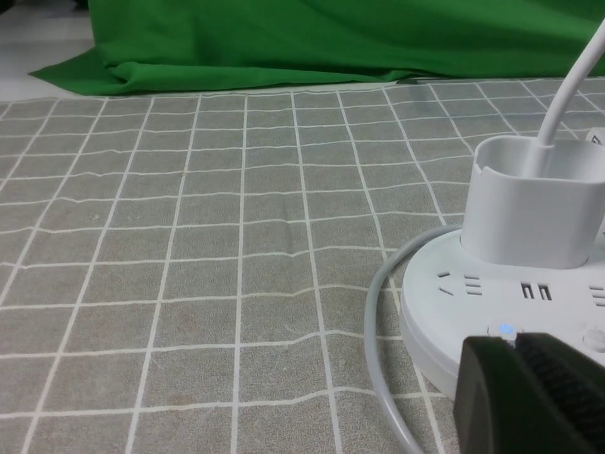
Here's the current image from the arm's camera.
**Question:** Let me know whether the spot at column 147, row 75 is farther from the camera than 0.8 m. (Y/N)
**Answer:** N

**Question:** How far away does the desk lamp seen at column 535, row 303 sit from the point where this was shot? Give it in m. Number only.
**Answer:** 0.291

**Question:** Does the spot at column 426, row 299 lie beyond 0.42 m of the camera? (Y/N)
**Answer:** N

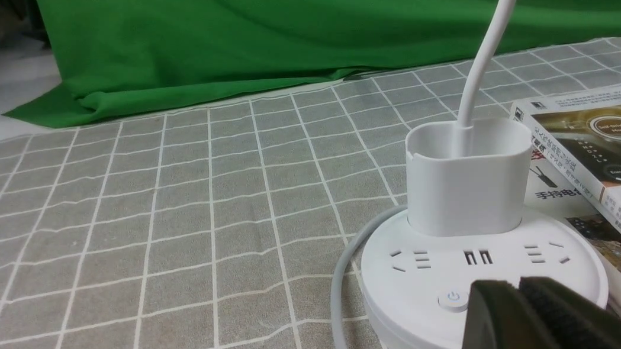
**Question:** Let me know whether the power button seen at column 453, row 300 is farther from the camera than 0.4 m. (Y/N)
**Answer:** N

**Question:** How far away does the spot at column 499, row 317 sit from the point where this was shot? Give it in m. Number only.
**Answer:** 0.098

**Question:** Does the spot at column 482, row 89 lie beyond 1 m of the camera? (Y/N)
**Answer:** N

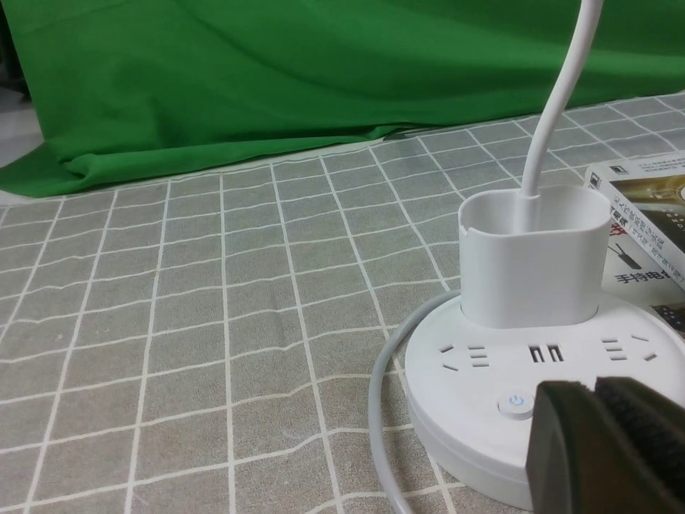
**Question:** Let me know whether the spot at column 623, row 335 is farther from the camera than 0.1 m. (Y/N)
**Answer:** Y

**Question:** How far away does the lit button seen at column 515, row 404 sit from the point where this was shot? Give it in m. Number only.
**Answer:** 0.277

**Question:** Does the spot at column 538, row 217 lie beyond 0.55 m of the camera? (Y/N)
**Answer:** N

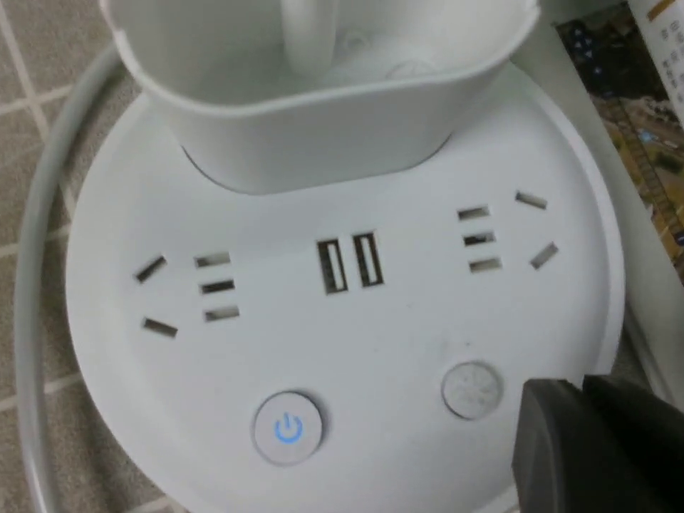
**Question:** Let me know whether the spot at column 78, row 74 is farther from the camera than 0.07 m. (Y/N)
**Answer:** Y

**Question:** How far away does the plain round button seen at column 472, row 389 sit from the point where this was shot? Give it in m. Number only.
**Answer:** 0.146

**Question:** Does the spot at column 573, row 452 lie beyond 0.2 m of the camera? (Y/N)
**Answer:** N

